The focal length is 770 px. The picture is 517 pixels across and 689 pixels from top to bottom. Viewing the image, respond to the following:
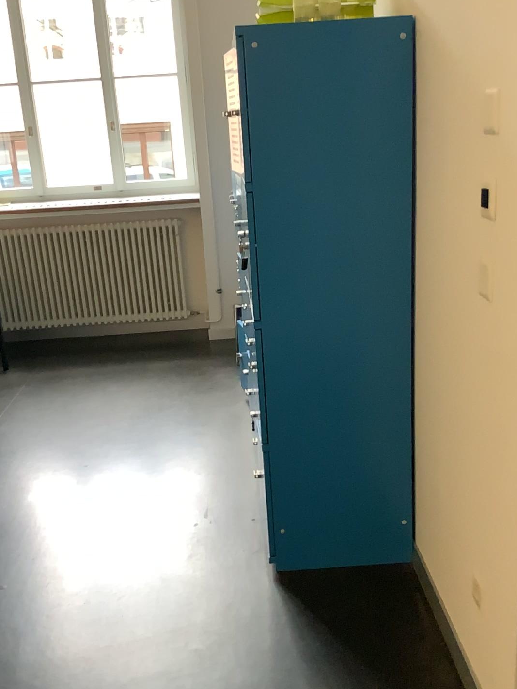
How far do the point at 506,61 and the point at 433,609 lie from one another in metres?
1.62

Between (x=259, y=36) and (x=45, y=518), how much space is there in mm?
2018

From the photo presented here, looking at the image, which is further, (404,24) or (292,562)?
(292,562)

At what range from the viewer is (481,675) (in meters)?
1.83

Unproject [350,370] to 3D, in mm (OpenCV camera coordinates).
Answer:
(294, 82, 2467)

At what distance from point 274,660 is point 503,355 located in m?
1.16

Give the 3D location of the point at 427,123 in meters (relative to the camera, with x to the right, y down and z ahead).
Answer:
(0.46, -0.60, 2.10)

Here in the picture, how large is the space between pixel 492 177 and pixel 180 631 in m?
1.62

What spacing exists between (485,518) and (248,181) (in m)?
1.17

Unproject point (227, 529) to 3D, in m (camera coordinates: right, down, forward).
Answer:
(-0.12, 0.71, 2.95)

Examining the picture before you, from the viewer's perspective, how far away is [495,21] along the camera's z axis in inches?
60.0

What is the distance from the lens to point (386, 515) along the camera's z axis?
2629mm

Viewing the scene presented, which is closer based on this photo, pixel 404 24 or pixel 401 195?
pixel 404 24

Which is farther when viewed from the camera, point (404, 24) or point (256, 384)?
point (256, 384)

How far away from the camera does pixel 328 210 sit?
2322 millimetres

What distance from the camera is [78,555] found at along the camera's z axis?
283cm

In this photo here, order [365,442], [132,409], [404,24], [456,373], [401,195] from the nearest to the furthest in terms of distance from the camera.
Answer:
[456,373] < [404,24] < [401,195] < [365,442] < [132,409]

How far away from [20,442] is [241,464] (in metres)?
1.20

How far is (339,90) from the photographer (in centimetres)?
223

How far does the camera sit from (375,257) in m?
2.36

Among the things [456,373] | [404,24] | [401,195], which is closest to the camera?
[456,373]

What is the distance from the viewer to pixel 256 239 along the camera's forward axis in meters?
2.35

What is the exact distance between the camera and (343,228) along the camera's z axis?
2339 millimetres
